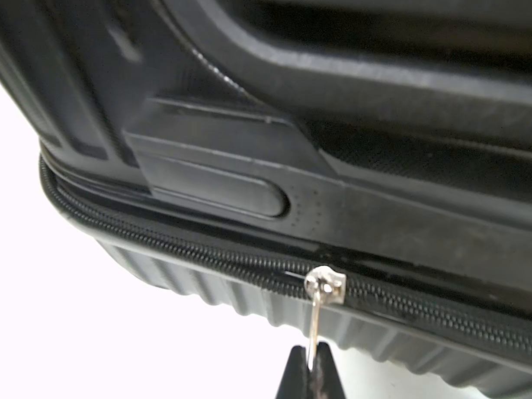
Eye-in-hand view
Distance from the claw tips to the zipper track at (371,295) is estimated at 32 mm.
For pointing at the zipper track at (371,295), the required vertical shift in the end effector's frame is up.
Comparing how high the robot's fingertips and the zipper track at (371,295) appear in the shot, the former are lower.
